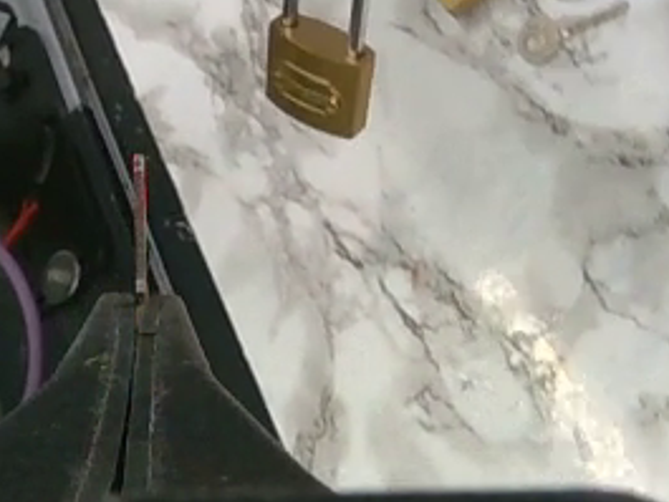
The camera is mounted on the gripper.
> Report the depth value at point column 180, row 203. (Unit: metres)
I'd say 0.505 metres.
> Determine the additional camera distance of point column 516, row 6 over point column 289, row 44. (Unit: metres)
The gap is 0.160 metres.
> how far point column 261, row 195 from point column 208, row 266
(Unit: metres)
~0.045 metres
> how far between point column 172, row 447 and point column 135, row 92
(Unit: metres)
Around 0.483 metres, point to point.
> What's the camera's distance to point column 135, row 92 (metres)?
Somewhere near 0.548 metres.
